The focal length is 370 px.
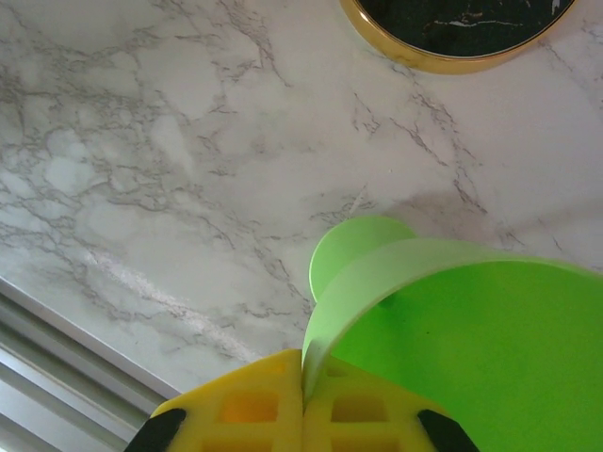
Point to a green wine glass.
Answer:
[452,330]

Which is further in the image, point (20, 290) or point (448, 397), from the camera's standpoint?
point (20, 290)

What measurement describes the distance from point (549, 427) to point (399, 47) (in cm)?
20.1

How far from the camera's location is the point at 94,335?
24.6 centimetres

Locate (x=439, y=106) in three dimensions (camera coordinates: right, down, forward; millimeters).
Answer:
(88, -78, 235)

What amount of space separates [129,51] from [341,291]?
0.226m

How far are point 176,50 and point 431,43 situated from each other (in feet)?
0.517

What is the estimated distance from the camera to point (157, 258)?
0.243 m

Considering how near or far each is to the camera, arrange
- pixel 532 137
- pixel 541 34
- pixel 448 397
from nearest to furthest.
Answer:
pixel 448 397 → pixel 541 34 → pixel 532 137

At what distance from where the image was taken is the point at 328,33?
0.235m

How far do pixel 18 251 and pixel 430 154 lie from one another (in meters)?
0.278

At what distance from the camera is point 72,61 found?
9.40 inches

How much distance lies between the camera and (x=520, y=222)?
9.33 inches

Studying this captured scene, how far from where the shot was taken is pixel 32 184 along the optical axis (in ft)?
0.795

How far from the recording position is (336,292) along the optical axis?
10.4 centimetres

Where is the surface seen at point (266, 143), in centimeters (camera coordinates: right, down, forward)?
(-2.3, -5.5, 23.8)

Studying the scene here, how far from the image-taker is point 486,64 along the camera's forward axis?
0.728ft

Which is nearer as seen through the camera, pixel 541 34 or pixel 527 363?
pixel 527 363
